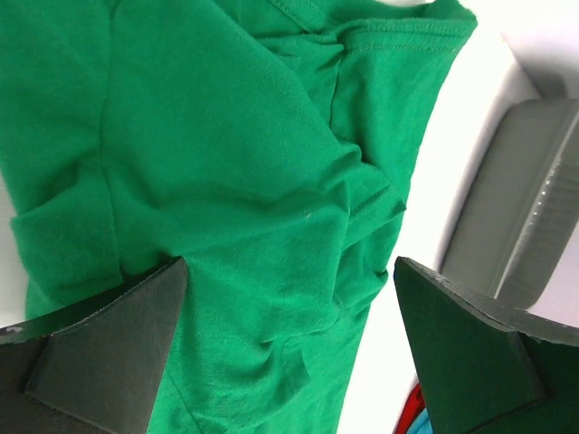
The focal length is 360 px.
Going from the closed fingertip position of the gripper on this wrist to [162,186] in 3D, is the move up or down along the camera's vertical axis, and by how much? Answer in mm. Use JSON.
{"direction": "up", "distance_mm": 32}

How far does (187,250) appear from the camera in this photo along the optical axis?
0.464 ft

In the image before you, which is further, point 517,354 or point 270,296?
point 270,296

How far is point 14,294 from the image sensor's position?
120 mm

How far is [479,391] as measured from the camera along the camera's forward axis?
3.20 inches

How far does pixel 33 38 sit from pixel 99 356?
9.0cm

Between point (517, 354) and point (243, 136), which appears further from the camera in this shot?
point (243, 136)

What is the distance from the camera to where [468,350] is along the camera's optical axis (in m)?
0.09

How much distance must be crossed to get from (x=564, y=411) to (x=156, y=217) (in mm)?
127

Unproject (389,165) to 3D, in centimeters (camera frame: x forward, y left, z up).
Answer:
(21.0, -6.0, 3.5)

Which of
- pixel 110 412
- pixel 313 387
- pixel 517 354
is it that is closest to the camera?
pixel 517 354

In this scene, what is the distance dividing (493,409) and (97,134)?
5.42 inches

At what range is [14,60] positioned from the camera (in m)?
0.10

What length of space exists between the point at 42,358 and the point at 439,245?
35.0 centimetres

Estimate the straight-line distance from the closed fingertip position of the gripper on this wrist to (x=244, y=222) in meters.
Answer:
0.02

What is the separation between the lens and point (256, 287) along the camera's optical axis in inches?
6.56

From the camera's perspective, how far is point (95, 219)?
0.12 metres

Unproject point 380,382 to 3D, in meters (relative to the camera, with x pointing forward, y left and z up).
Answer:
(0.384, -0.101, -0.171)

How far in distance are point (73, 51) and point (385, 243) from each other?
0.660 ft

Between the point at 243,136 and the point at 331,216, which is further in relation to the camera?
the point at 331,216

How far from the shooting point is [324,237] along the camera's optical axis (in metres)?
0.18

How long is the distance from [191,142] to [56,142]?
44 mm

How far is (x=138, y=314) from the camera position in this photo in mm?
105

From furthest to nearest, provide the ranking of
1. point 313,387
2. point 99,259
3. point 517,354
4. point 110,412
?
point 313,387 → point 99,259 → point 110,412 → point 517,354

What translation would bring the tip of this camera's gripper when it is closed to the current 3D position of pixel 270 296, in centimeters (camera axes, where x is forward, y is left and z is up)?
(2.4, 0.6, -1.8)

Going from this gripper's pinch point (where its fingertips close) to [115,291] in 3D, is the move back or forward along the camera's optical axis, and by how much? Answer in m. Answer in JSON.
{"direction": "back", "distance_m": 0.046}

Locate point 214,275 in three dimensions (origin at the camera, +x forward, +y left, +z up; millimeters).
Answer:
(153, 31, -22)
